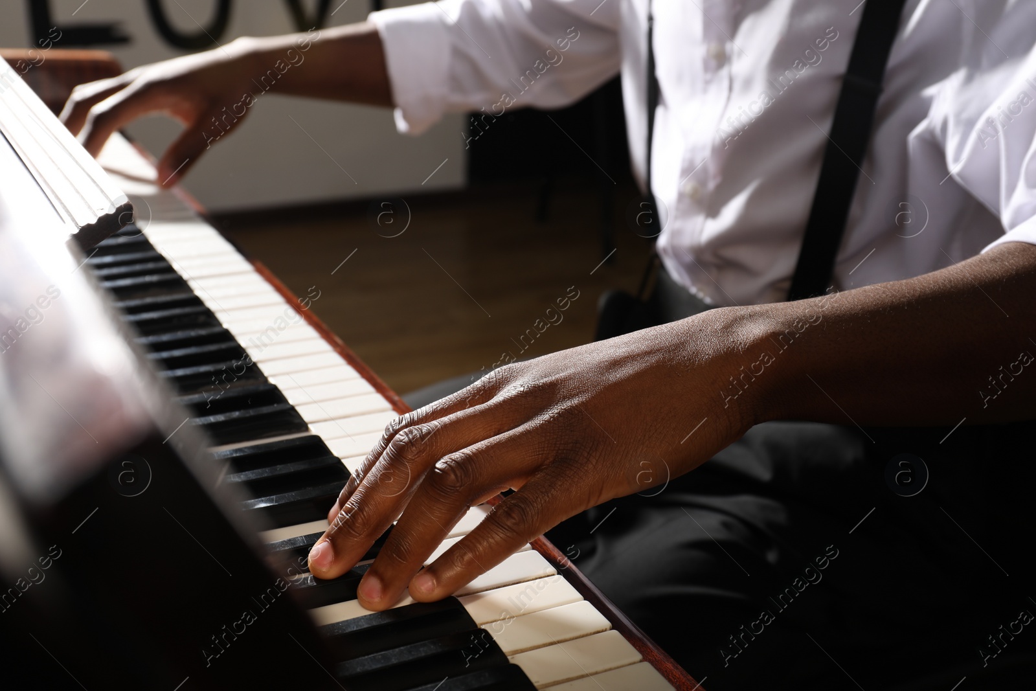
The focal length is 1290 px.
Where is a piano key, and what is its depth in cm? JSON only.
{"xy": [482, 583], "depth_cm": 65.4}
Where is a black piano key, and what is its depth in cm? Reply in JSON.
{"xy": [395, 628], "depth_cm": 61.3}
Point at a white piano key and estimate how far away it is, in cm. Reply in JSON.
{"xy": [471, 603], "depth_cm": 64.0}
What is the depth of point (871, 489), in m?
0.882
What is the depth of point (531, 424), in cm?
64.7
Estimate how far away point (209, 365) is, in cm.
82.2
